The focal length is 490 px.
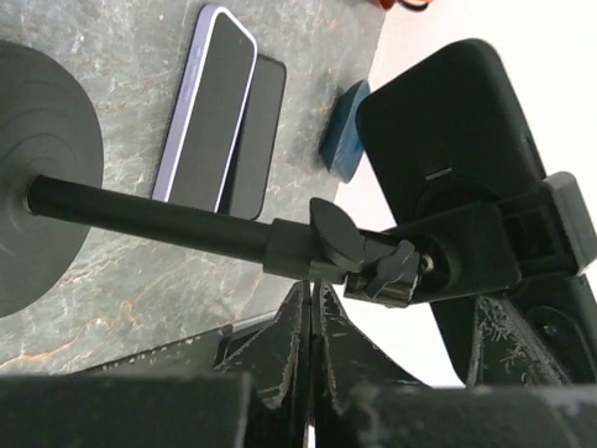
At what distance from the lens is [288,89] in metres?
0.504

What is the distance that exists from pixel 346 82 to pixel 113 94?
50.3cm

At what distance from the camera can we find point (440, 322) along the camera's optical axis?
22.2 centimetres

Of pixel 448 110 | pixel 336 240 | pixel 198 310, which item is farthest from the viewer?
pixel 198 310

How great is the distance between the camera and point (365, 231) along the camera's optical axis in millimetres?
173

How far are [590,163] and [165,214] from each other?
81.1 cm

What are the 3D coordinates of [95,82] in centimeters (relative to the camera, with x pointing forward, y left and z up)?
(25.0, 10.3, 7.2)

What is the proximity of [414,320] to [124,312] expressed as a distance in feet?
2.018

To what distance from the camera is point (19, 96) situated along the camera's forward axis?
0.602ft

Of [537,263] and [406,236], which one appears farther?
[406,236]

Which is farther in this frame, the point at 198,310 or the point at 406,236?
the point at 198,310

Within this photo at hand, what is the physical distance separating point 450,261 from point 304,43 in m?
0.389

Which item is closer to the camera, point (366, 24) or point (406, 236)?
point (406, 236)

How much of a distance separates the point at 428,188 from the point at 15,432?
184mm

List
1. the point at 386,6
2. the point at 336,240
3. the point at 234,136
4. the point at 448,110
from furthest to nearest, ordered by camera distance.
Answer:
the point at 386,6 → the point at 234,136 → the point at 448,110 → the point at 336,240

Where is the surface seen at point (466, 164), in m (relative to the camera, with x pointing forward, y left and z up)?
(0.185, -0.065, 0.023)

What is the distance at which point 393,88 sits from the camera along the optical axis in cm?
20.0

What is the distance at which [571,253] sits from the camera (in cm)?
15.9

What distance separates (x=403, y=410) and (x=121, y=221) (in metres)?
0.166

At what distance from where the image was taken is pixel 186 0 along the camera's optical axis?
0.989 feet

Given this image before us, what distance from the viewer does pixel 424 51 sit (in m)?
0.861

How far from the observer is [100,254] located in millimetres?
289

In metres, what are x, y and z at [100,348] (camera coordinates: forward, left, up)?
(0.312, 0.127, -0.080)
